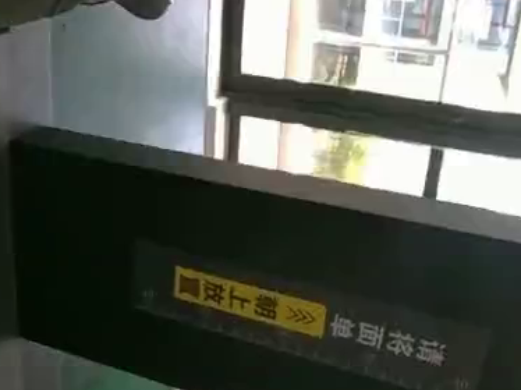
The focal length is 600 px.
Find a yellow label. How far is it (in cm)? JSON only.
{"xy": [270, 308], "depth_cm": 32.6}
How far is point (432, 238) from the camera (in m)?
0.287
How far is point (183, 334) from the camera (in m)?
0.349
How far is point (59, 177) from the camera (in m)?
0.361
